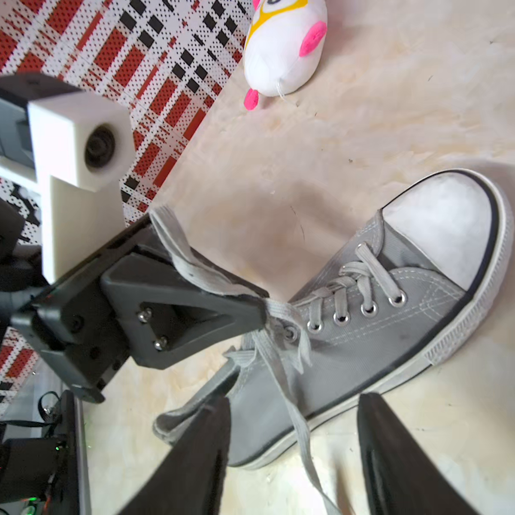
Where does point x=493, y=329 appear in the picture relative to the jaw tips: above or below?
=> above
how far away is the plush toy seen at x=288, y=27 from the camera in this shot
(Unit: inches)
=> 12.8 in
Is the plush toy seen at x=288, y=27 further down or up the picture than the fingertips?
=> up
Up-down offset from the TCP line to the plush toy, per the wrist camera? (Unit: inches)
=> up 6.1 in
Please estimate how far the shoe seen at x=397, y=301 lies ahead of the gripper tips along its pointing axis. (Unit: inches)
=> 2.9 in
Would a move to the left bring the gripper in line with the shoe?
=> nope
